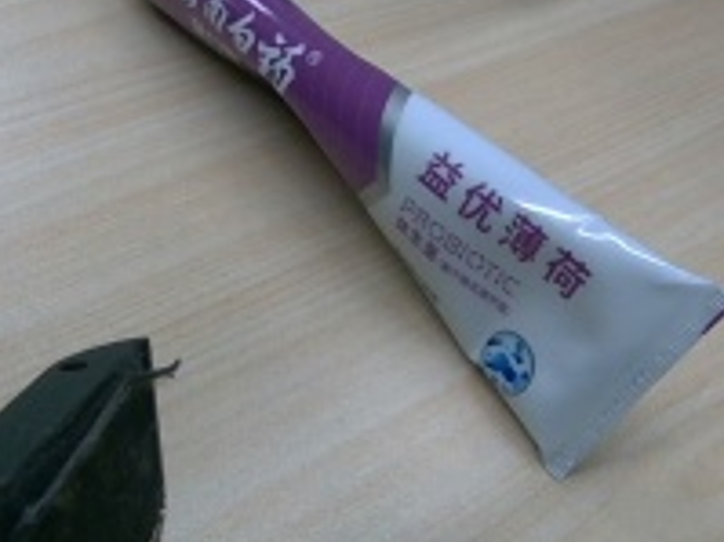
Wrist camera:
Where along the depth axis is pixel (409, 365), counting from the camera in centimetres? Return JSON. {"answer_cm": 16.3}
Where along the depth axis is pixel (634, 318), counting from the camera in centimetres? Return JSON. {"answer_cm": 13.5}
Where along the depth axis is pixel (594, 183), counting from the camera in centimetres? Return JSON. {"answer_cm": 20.2}
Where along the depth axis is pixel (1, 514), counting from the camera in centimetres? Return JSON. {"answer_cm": 6.3}
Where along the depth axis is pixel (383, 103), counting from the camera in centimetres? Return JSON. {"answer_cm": 16.2}
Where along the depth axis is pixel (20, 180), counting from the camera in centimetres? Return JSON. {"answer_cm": 18.6}
